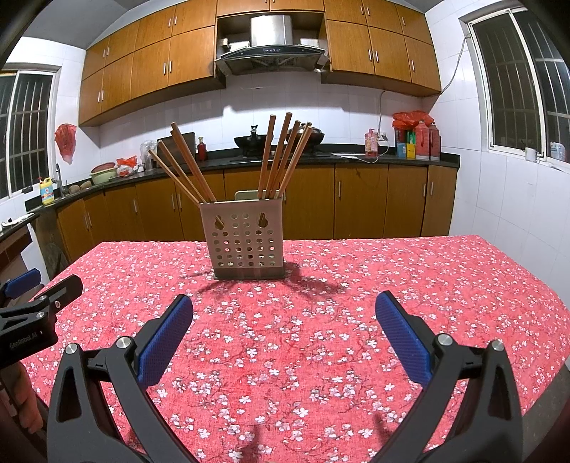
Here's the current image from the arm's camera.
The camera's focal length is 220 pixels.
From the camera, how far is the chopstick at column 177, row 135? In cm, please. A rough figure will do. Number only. 25
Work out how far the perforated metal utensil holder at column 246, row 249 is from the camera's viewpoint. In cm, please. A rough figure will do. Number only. 36
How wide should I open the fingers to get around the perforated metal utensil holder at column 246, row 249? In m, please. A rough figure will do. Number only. 0.13
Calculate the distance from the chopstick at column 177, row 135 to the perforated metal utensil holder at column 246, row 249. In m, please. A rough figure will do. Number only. 0.21
